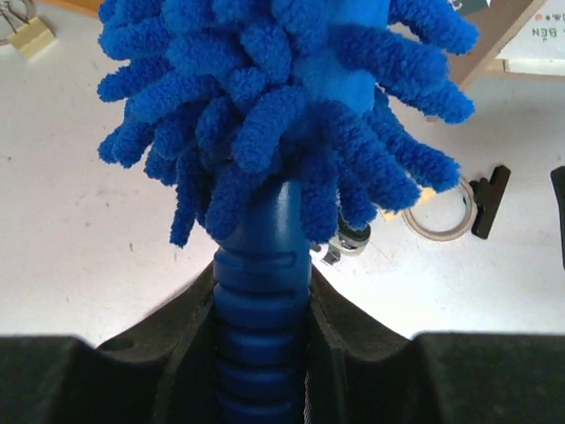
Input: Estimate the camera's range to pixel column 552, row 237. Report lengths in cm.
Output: The camera is 53.3 centimetres from pixel column 552, row 237.
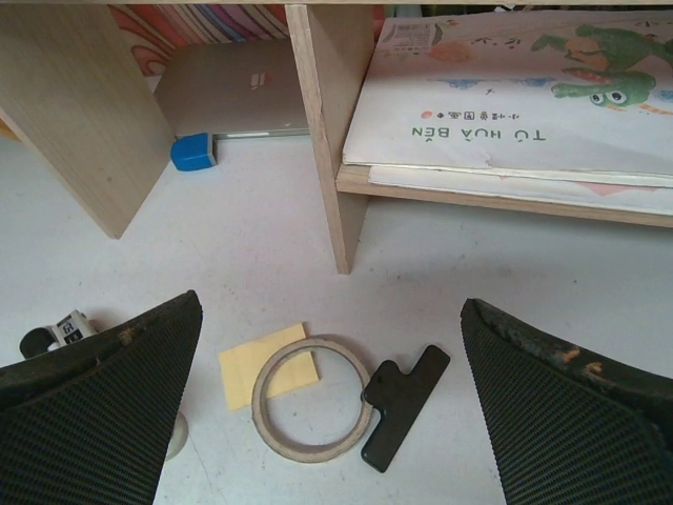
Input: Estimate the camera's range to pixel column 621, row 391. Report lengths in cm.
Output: The camera is 6.9 centimetres from pixel column 621, row 391.
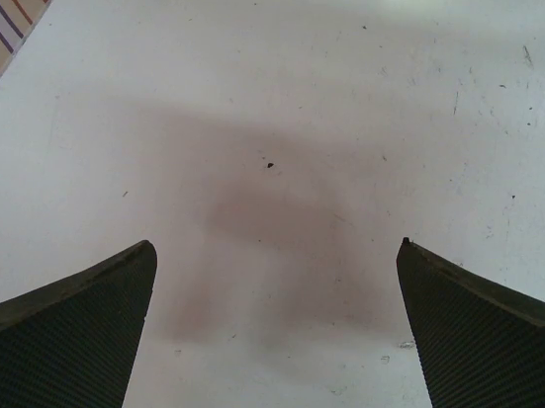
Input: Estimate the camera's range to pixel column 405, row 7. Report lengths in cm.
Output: The camera is 24.6 centimetres from pixel column 405, row 7.
